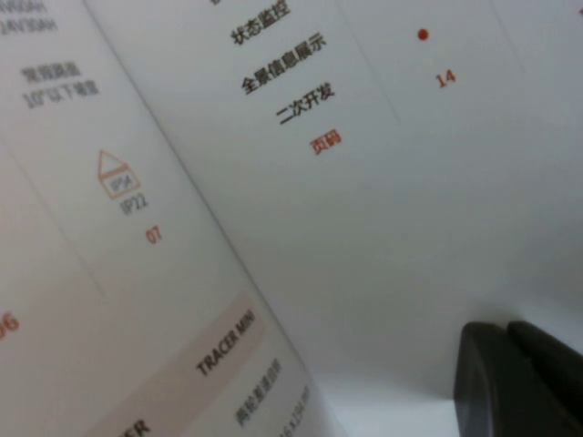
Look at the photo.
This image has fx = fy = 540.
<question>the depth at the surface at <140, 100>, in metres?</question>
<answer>Close to 0.110 metres.</answer>
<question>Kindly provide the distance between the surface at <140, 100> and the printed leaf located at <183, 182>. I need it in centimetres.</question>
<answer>Looks like 1.9 centimetres.</answer>
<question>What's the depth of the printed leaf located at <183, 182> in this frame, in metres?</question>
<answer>Close to 0.110 metres.</answer>
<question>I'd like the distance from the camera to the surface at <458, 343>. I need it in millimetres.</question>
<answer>114 millimetres.</answer>
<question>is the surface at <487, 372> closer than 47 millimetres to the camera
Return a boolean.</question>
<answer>False</answer>
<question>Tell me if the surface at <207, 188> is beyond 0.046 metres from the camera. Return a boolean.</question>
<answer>True</answer>
